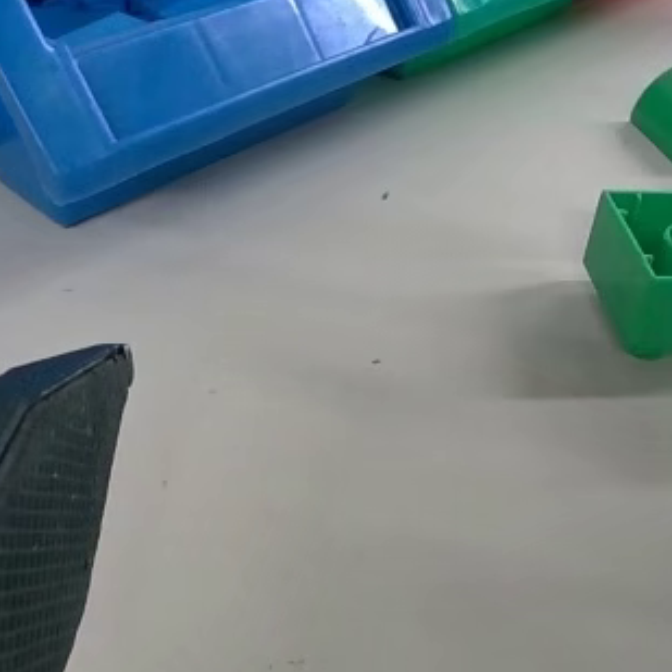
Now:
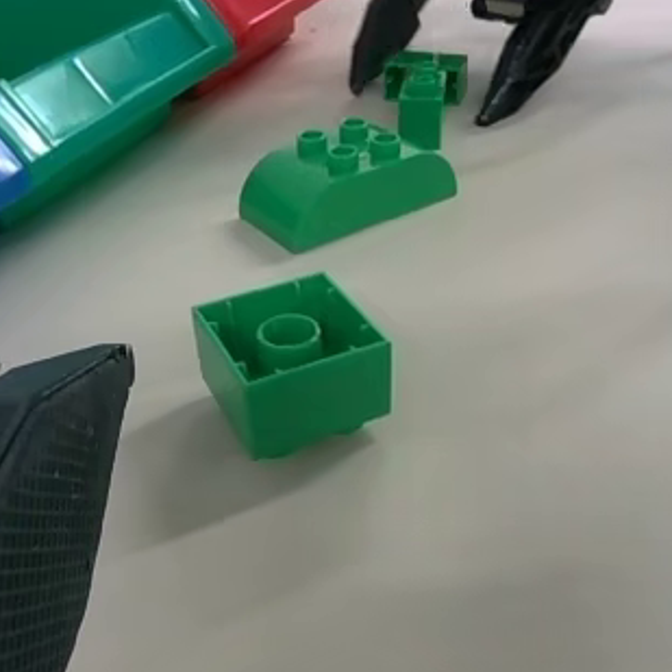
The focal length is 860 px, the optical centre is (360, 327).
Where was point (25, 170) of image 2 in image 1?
[452, 21]
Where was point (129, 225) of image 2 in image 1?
[518, 101]
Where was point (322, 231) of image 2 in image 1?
out of view
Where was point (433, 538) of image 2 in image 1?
out of view
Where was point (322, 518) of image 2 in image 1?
out of view
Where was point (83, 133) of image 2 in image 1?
out of view
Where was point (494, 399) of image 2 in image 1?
out of view
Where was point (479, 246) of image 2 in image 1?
out of view
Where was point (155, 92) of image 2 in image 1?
out of view
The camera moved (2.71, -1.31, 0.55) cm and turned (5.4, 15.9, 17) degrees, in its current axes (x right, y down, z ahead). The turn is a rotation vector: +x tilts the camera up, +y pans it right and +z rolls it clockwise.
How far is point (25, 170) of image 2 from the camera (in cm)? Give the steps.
Same point in image 1: (452, 21)
Lens distortion: small
Corrected for the turn = (452, 21) rotated by (-5.4, -15.9, -17) degrees = (134, 125)
Parallax in x = 134 - 25 = 109 px
Pixels from centre = 134 - 360 = -226 px
Depth = (focal length · move right - pixels from centre · move ahead) / parallax = (860 · 2.71 - (-226) · 0.55) / 109 = (2330.6 - (-124.3)) / 109 = 2454.9 / 109 = 22.5 cm
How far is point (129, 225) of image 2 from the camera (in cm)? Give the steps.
Same point in image 1: (518, 101)
Lens distortion: small
Corrected for the turn = (518, 101) rotated by (-5.4, -15.9, -17) degrees = (220, 185)
Parallax in x = 220 - 129 = 91 px
Pixels from centre = 220 - 360 = -140 px
Depth = (focal length · move right - pixels from centre · move ahead) / parallax = (860 · 2.71 - (-140) · 0.55) / 91 = (2330.6 - (-77)) / 91 = 2407.6 / 91 = 26.5 cm
